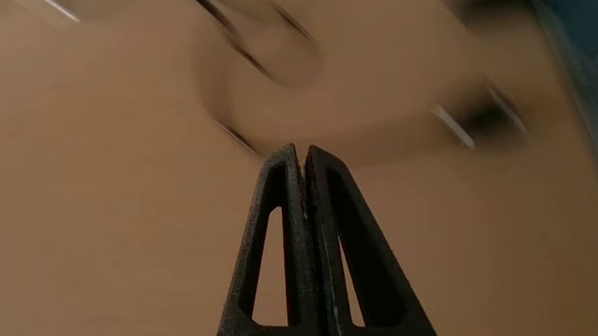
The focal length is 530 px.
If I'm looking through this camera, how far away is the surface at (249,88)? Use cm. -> 37.6 cm
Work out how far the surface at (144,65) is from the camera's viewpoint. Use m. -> 0.383 m
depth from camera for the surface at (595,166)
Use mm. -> 358 mm
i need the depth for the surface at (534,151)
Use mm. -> 362 mm
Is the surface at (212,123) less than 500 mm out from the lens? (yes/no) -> yes
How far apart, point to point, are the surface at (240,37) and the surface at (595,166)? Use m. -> 0.257 m
